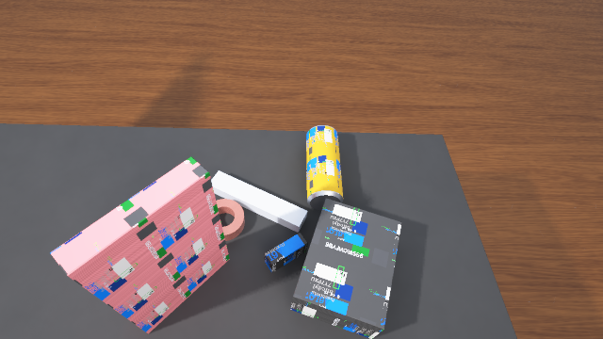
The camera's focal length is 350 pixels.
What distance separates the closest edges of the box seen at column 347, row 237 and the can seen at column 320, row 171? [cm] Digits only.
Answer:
1
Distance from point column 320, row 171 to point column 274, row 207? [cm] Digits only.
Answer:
9
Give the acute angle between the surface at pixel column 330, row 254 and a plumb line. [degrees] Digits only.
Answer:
90
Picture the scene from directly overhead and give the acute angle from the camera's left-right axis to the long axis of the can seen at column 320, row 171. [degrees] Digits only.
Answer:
90
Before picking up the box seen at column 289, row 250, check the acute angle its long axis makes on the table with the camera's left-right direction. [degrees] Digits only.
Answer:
34
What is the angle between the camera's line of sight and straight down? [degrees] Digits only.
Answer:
36
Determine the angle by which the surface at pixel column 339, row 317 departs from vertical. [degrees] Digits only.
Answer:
1
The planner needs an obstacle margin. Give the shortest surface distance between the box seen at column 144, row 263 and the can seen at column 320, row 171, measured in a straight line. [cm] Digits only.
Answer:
13
